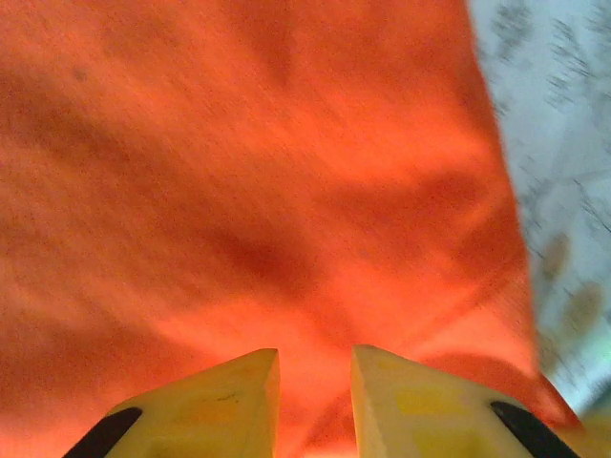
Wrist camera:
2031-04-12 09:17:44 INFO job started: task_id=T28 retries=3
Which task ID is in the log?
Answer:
The task ID in the log is T28.
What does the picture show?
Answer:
A blurry close-up of orange-red fabric lying over a pale patterned cloth, with two yellowish gripper fingers at the bottom edge.
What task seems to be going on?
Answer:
The gripper seems to be handling or about to grasp a piece of cloth.
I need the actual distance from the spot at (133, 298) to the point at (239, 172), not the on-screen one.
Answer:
About 4.8 centimetres, straight-line.
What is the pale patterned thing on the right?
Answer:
Apparently a printed cloth or sheet
